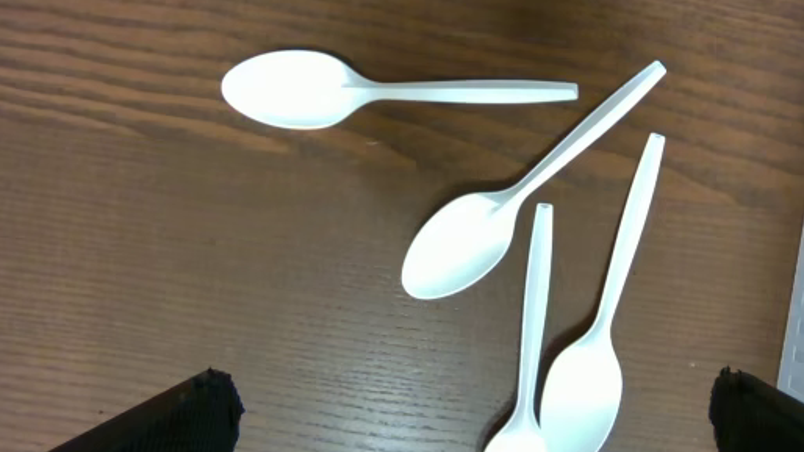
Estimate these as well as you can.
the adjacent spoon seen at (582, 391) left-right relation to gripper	right
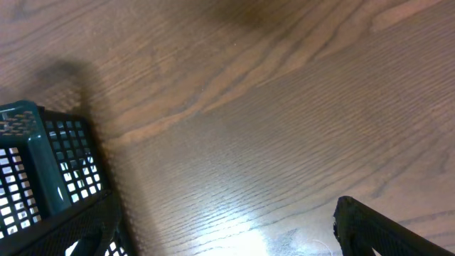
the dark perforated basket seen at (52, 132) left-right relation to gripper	left
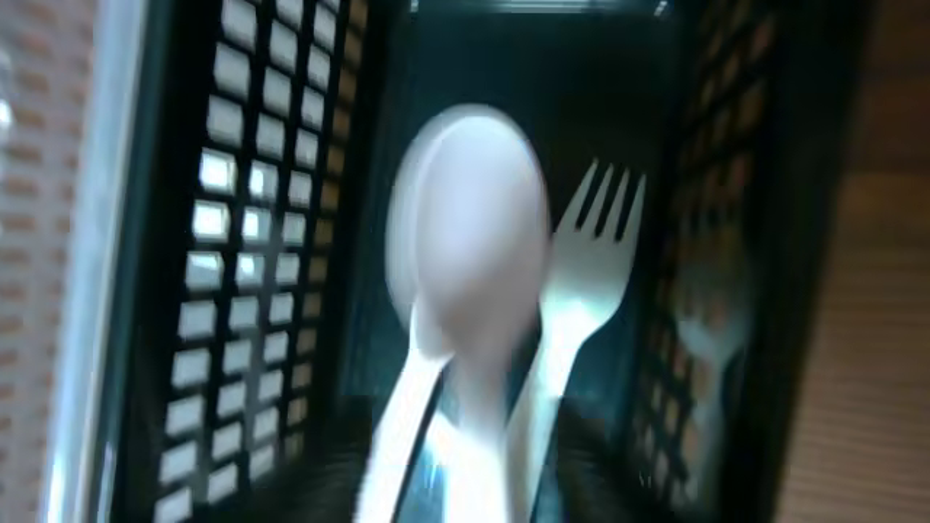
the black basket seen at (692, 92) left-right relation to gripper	right
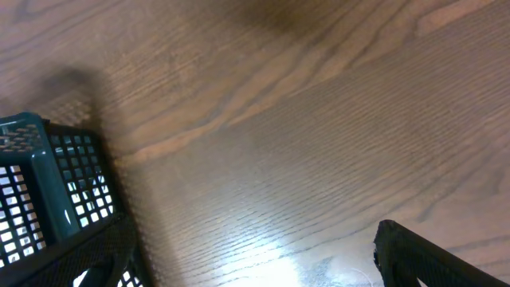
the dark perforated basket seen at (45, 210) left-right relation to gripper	left
